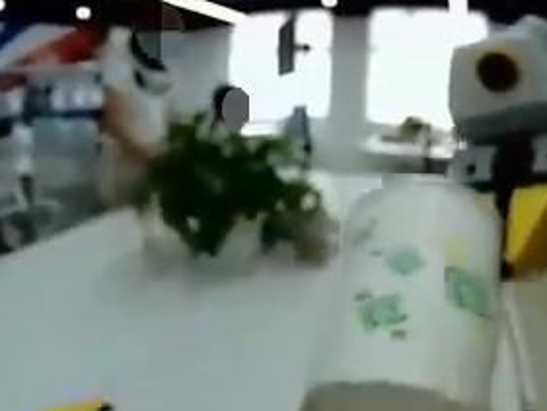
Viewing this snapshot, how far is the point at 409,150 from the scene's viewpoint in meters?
3.378

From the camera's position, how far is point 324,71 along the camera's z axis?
520.5cm

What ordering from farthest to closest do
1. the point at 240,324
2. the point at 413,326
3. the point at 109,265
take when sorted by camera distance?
the point at 109,265 → the point at 240,324 → the point at 413,326

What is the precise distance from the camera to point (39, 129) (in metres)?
4.572

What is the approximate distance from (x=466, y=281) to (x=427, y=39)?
5.216m

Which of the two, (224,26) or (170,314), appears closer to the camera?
(170,314)

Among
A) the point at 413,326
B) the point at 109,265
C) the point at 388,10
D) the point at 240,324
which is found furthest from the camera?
the point at 388,10

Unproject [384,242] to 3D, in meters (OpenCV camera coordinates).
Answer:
(0.038, 0.013, 0.138)

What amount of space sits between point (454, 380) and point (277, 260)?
33.69 inches

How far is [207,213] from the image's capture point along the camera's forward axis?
0.803 meters

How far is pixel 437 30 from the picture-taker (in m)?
4.477

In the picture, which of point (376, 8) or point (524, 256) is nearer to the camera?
point (524, 256)

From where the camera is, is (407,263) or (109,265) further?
(109,265)

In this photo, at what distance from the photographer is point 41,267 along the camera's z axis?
0.914m

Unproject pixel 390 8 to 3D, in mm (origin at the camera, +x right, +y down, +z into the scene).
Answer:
(1395, -2516, 4671)

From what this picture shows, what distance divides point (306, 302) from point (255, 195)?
0.756ft

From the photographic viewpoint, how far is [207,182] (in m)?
0.779

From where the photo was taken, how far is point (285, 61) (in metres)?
2.352

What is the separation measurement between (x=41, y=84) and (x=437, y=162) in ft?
15.466

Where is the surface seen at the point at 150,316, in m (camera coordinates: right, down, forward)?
(-0.223, 0.193, 0.699)

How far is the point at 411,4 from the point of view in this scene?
178.80 inches

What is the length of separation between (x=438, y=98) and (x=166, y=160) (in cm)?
455.3

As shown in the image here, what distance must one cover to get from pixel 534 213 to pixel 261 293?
66.3 cm
